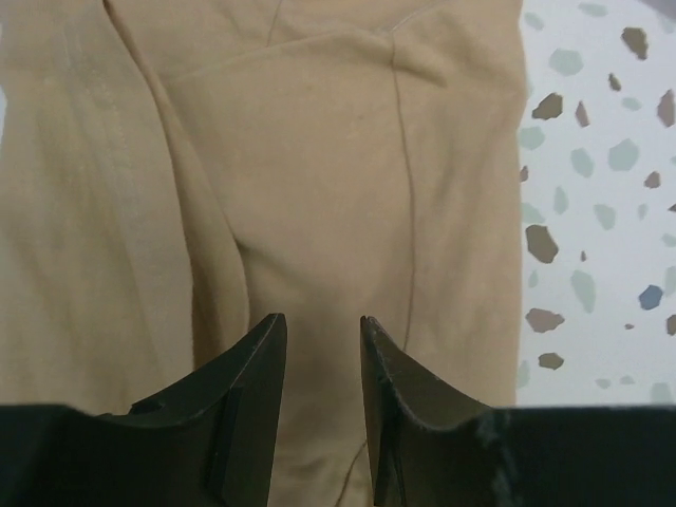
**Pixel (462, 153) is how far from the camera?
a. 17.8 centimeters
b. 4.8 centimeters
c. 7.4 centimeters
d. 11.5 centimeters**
a.

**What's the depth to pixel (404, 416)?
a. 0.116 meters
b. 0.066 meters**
b.

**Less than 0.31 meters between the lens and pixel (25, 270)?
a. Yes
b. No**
a.

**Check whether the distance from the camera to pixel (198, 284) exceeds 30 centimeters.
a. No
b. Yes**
a.

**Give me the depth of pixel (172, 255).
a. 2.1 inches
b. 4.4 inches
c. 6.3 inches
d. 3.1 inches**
c.

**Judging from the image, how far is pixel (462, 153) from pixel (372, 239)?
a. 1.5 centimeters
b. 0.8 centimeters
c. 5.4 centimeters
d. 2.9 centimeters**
c.

